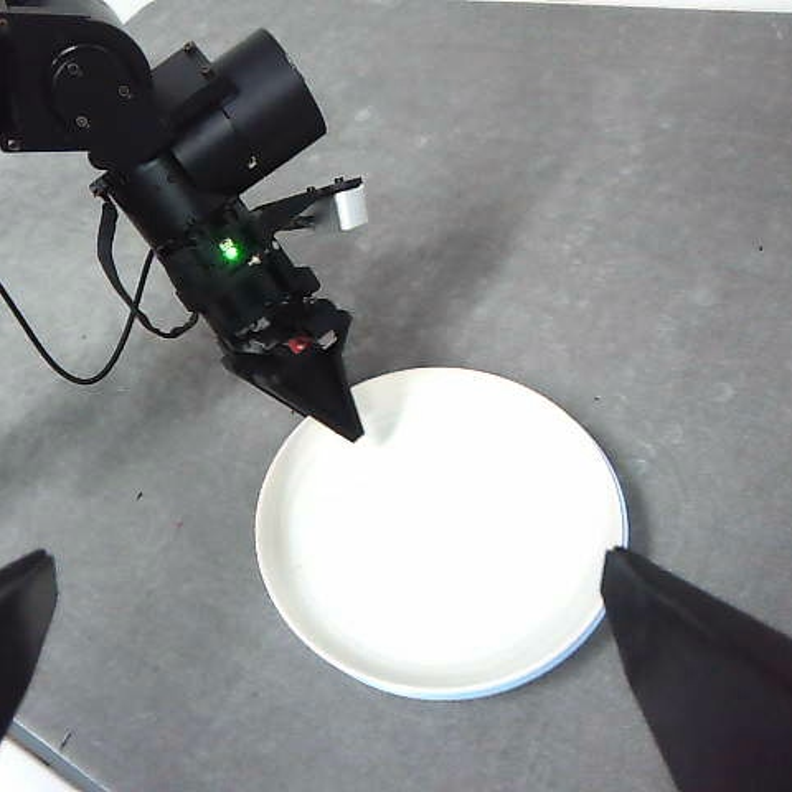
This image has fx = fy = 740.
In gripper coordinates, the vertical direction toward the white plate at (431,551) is down.
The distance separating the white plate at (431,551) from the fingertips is 32 centimeters.
